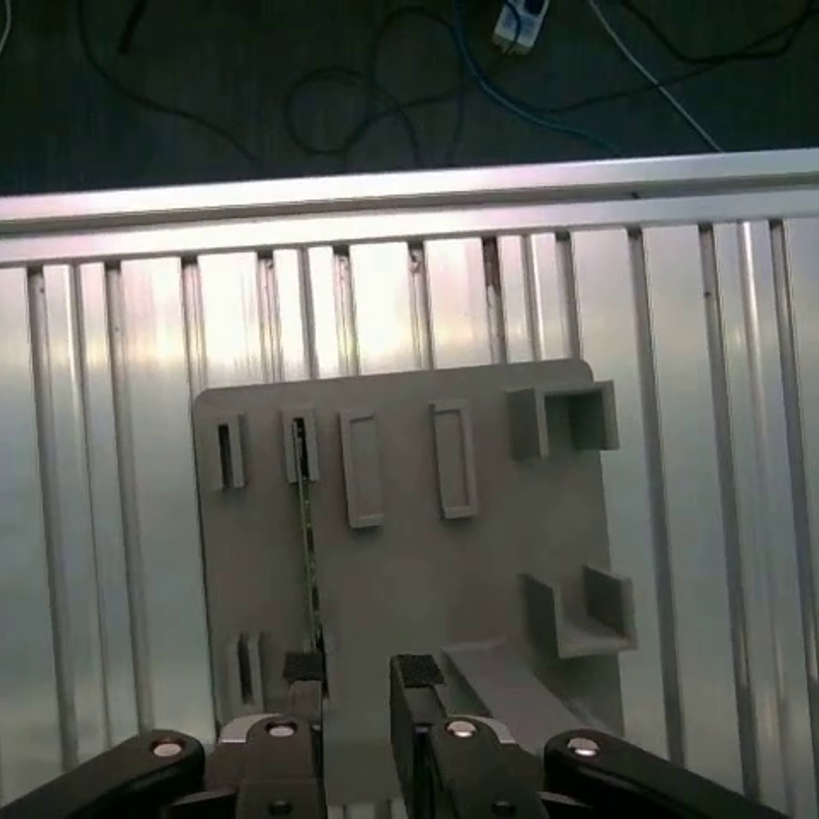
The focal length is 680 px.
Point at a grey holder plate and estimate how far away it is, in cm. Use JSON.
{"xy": [458, 485], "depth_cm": 33.8}
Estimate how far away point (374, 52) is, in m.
1.18
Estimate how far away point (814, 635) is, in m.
0.36
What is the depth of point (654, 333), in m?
0.36
